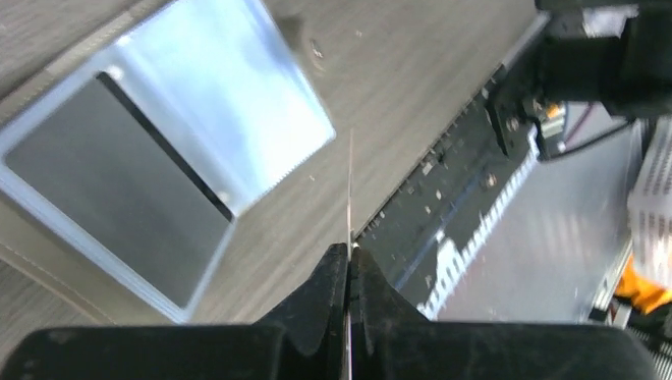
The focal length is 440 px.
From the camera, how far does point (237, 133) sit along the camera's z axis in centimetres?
21.3

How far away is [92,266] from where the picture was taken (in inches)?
6.26

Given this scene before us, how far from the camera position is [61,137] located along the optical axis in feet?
0.505

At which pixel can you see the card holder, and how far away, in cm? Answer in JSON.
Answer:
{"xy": [116, 173], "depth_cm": 16.9}

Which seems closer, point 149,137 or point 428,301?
point 149,137

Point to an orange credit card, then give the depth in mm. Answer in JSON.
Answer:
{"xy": [349, 186], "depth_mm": 289}

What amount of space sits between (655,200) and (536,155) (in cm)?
34.2

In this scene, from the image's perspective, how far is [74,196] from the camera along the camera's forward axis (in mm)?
155

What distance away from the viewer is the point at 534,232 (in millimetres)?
496

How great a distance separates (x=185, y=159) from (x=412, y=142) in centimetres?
17.6

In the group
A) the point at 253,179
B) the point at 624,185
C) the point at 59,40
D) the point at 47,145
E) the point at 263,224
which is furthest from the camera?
the point at 624,185

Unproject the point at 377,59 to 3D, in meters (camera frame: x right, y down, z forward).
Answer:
(0.027, -0.084, 0.285)

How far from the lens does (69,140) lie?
15.6 centimetres

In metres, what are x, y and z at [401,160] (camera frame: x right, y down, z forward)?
(0.048, -0.021, 0.319)

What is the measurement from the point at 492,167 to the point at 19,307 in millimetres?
358

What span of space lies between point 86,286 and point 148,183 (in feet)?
0.147

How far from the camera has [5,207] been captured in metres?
0.141

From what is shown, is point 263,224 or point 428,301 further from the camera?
point 428,301

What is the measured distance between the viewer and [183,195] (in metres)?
0.195
